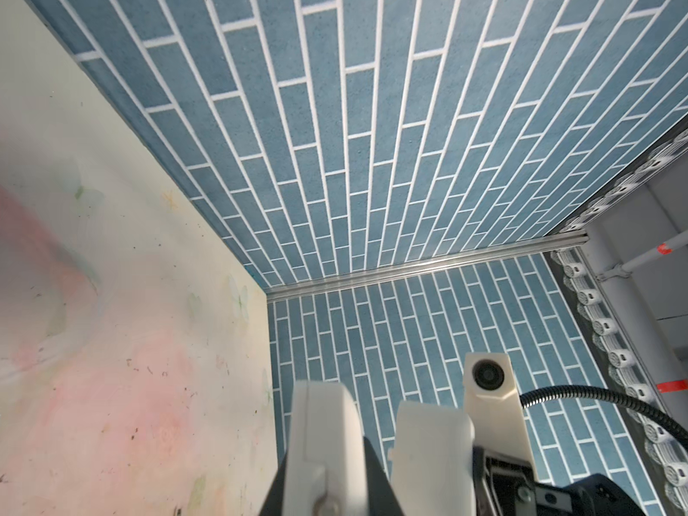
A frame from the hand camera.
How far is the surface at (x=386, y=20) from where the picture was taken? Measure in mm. roughly 320mm
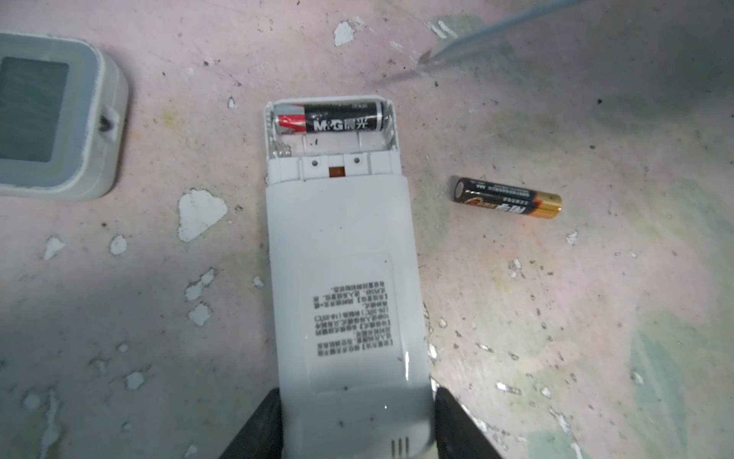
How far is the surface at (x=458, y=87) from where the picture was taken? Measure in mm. roughly 113mm
